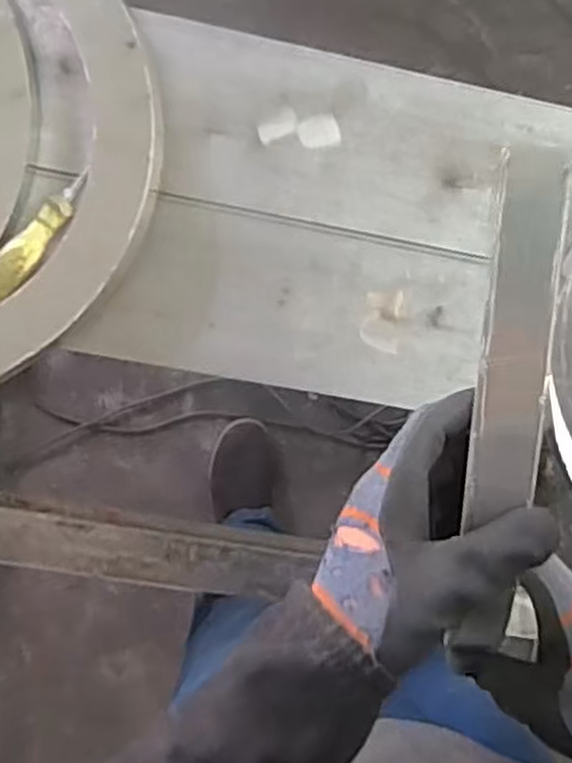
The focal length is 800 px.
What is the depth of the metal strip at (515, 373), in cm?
35.8
